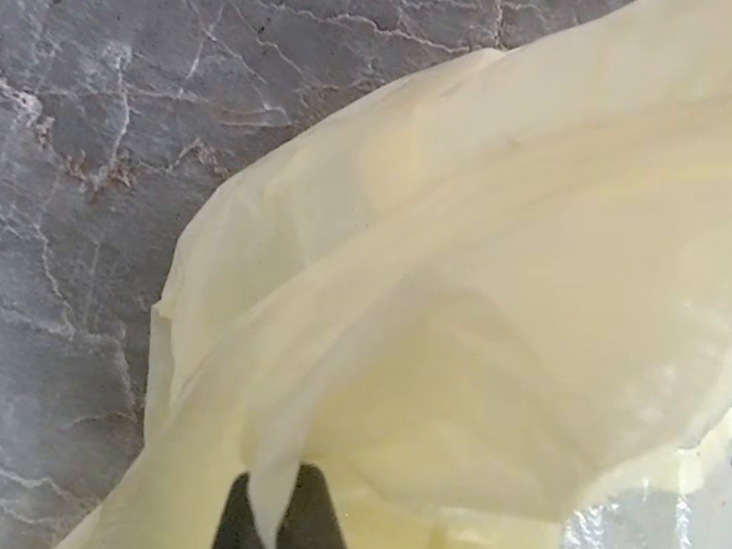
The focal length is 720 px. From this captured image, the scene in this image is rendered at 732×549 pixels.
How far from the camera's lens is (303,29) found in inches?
5.76

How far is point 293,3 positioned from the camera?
0.475ft

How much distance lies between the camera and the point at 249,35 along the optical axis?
14.2cm

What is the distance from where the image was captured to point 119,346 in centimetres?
14.2

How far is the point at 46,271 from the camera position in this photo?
0.14 m

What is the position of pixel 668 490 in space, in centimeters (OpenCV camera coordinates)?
(6.7, 4.3, 18.8)

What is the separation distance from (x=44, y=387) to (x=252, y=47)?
74 millimetres

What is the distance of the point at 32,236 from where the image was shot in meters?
0.13

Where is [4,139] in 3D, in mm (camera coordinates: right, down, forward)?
(-69, -23, 129)

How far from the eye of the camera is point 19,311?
134mm

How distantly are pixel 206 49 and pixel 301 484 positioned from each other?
0.08 metres

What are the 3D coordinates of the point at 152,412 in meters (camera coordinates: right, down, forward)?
(-0.042, 0.024, 0.146)

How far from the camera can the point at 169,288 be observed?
5.67 inches

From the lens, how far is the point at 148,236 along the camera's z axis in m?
0.14
